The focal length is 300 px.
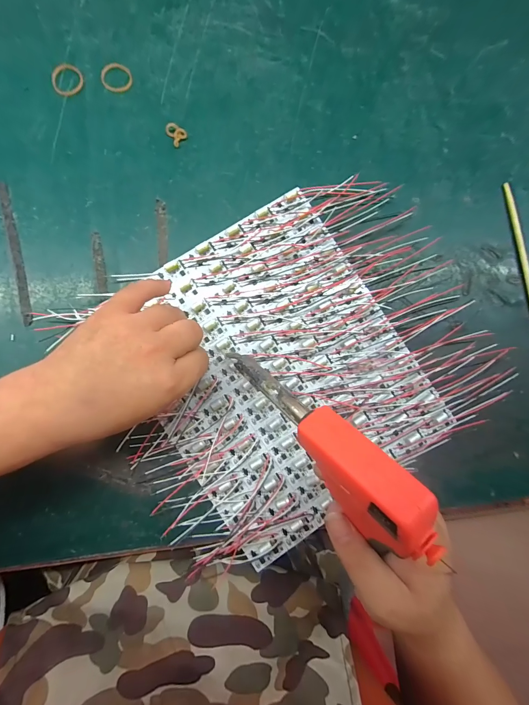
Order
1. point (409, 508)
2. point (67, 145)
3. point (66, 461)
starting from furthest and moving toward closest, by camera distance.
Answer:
point (67, 145) → point (66, 461) → point (409, 508)

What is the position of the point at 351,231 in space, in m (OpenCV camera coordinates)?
(0.089, -0.124, 0.312)

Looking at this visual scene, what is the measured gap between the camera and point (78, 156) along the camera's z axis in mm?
298

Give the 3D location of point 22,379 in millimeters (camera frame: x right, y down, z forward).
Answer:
(-153, 18, 185)

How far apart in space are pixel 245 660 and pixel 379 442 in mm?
204

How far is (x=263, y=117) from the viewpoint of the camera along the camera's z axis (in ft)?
1.05

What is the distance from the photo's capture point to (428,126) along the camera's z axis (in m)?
0.34

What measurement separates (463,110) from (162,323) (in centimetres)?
41.0

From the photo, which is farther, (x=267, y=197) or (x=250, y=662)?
(x=267, y=197)

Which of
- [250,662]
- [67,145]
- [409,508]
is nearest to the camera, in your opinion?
[409,508]

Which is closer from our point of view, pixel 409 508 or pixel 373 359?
pixel 409 508

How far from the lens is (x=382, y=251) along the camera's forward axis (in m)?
0.31

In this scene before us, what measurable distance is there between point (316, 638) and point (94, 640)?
0.17 m

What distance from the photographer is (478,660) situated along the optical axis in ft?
0.76

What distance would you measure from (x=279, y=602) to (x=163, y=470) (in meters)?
0.16

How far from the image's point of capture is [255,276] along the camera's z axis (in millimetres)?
297

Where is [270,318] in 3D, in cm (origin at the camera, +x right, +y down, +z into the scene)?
(0.5, -3.3, 29.3)

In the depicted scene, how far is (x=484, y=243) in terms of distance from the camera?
32.9 centimetres

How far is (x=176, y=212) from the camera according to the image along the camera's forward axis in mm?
300

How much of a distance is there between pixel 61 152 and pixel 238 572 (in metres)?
0.44

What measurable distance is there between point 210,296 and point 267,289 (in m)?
0.06

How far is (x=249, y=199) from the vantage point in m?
0.31
